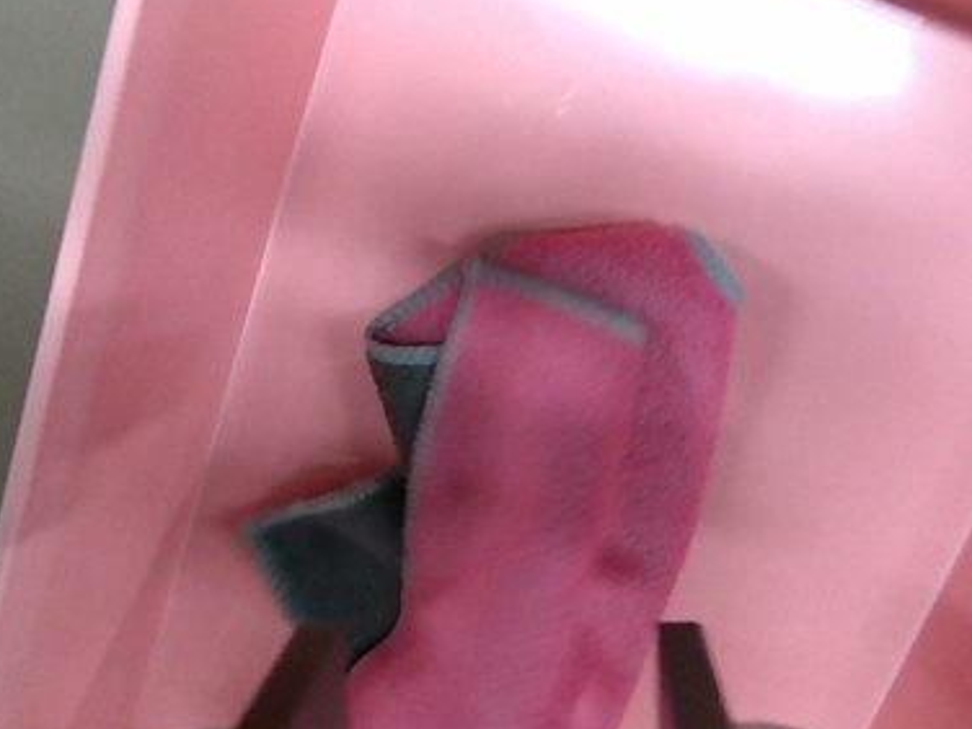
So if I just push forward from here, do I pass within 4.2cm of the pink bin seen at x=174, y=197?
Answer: no
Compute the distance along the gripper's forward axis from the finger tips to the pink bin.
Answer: 6cm
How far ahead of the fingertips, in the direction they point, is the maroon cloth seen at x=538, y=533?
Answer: 10cm
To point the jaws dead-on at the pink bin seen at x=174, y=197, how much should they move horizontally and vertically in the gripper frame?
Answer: left by 7cm, up by 8cm
